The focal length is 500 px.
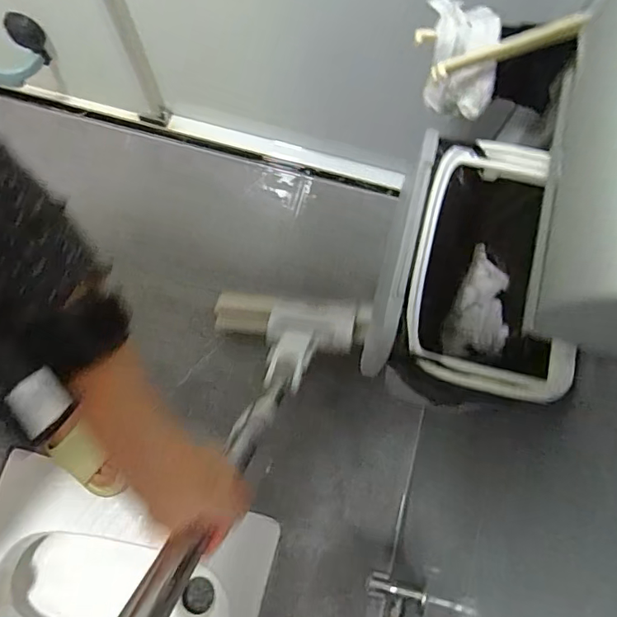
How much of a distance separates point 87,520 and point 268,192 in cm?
73.0

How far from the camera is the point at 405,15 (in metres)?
0.818

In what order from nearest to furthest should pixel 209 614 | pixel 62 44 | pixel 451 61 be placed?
pixel 451 61 < pixel 62 44 < pixel 209 614

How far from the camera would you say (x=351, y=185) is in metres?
1.074

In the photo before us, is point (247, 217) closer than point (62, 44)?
No

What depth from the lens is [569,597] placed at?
825 mm

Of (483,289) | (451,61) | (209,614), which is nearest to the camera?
(451,61)

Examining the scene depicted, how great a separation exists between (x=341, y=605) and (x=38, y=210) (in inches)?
33.97

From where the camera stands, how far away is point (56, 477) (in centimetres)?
94.7

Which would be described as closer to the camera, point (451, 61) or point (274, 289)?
point (451, 61)

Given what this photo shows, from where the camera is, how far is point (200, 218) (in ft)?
3.613

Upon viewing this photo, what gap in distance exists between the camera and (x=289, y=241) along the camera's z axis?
106.6 centimetres

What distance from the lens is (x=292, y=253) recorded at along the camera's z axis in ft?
3.466

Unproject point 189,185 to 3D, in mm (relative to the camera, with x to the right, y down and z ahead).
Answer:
(-262, -271, 1108)

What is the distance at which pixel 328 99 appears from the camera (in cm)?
102.8

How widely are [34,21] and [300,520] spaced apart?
3.267 feet

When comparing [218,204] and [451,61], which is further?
[218,204]

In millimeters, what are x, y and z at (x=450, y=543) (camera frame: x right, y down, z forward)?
(260, 429, 920)

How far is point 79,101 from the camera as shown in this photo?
1051 millimetres

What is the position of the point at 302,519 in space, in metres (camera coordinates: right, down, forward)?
(-0.011, 0.390, 0.932)

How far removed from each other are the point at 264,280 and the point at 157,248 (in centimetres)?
24.5

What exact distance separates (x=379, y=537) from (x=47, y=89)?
109.4 centimetres

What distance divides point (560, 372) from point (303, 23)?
75.2cm
